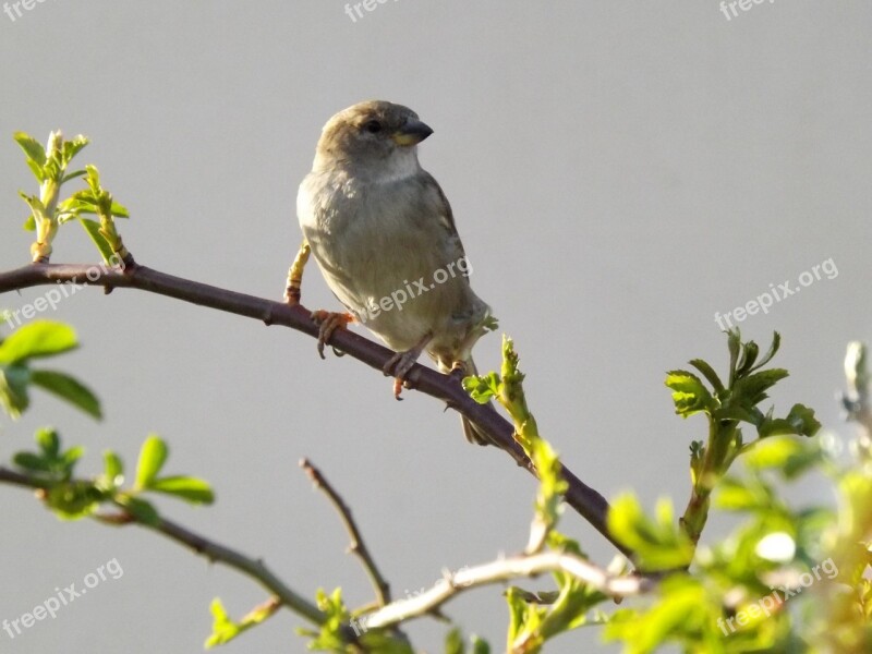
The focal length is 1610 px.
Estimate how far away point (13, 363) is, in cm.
55.5
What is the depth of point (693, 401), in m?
0.76
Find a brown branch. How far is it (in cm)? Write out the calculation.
Pixel: (352, 533)
Endpoints: (306, 459), (389, 603)
Size in pixels = √((389 - 306)² + (603 - 459)²) = 166 px
True size ≈ 6.7 cm
Distance from the camera = focal length · true size / size in pixels = 1610 · 6.7 / 166 = 65.0 cm
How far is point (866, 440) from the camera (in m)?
0.52
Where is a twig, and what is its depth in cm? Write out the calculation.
Pixel: (501, 576)
Endpoints: (358, 621), (652, 580)
Size in pixels = √((652 - 358)² + (621 - 580)²) = 297 px
True size ≈ 10.3 cm
Distance from the camera = focal length · true size / size in pixels = 1610 · 10.3 / 297 = 55.8 cm
